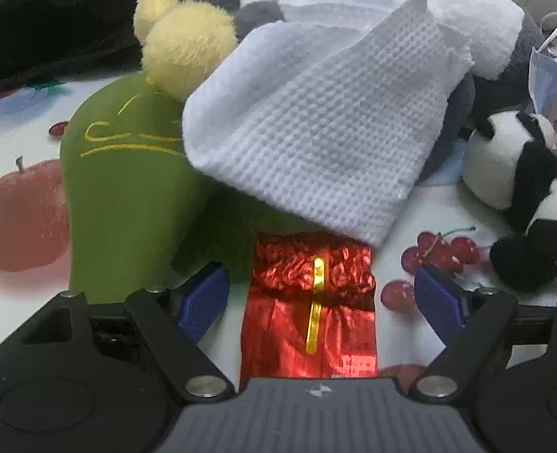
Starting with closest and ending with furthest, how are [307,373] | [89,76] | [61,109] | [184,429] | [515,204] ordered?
[184,429] < [307,373] < [515,204] < [61,109] < [89,76]

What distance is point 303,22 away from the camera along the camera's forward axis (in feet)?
0.447

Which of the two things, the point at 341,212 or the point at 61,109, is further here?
the point at 61,109

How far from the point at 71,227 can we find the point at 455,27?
0.247 meters

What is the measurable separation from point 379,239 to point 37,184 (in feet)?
0.655

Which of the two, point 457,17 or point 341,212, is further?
point 457,17

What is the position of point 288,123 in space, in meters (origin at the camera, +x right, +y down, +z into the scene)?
(0.004, -0.039, 0.145)

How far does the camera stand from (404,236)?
0.660ft

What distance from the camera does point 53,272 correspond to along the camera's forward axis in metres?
0.171

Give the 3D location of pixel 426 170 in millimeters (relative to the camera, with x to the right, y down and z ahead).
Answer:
(91, -33, 227)

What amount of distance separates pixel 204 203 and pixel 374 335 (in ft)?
0.306

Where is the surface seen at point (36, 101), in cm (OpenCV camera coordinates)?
(-20.1, -9.3, 26.3)

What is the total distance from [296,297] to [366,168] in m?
0.064

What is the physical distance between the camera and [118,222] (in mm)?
145

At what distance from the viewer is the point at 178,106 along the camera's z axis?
175 millimetres

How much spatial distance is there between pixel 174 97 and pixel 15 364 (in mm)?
129

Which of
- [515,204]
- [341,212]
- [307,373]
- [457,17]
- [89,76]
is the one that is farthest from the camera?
[89,76]

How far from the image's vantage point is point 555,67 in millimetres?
219

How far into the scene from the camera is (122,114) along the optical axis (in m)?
0.173

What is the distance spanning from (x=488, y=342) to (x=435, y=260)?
124mm

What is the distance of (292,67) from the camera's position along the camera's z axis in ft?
0.458

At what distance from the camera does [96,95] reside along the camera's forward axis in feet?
0.621

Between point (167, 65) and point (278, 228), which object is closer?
point (167, 65)
